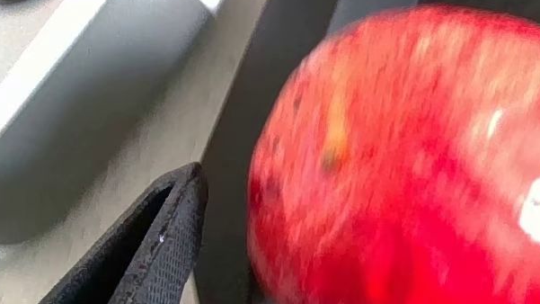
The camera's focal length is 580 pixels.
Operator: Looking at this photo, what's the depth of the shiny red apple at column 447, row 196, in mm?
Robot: 92
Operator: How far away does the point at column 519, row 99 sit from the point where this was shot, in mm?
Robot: 94
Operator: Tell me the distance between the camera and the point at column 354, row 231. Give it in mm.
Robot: 99
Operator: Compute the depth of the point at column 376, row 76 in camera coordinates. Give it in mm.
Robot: 105
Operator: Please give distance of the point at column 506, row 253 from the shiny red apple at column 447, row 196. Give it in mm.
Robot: 14
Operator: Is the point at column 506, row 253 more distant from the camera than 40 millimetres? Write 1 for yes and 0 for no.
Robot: 1
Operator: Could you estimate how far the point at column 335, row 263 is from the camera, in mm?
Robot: 101
